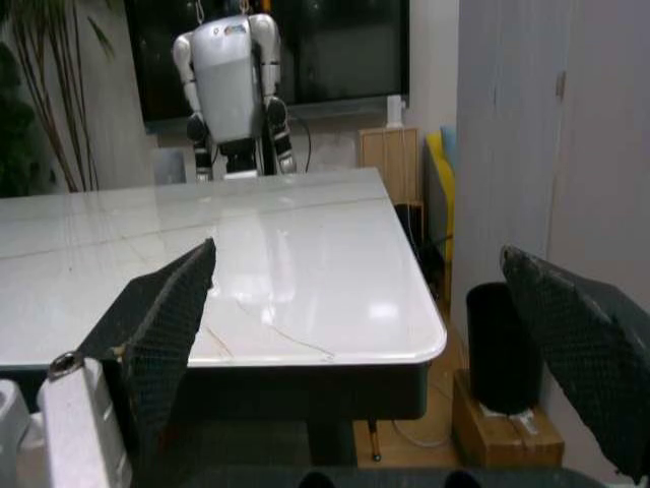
<question>What's the z-distance of the table seen at <254, 263> from the camera? Reply in plain English.</question>
<answer>The estimated depth of the table seen at <254, 263> from the camera is 378 mm.</answer>
<question>For this image, determine the depth of the spot at pixel <81, 324>. Reply in plain English.</question>
<answer>The spot at pixel <81, 324> is at a depth of 286 mm.</answer>
<question>For this image, determine the depth of the spot at pixel <260, 313>. Reply in plain English.</question>
<answer>The depth of the spot at pixel <260, 313> is 278 mm.</answer>
<question>how far past the spot at pixel <352, 217> is the spot at pixel <465, 265>, depth-wise
Reply in plain English.</question>
<answer>In this image, the spot at pixel <465, 265> is behind the spot at pixel <352, 217> by roughly 1046 mm.</answer>
<question>What's the distance to the spot at pixel <392, 160> from the camera position? Reply in plain English.</question>
<answer>Looking through the camera, the spot at pixel <392, 160> is about 2198 mm away.</answer>
<question>Estimate depth: the spot at pixel <261, 140>. Reply in plain English.</question>
<answer>In this image, the depth of the spot at pixel <261, 140> is roughly 1154 mm.</answer>
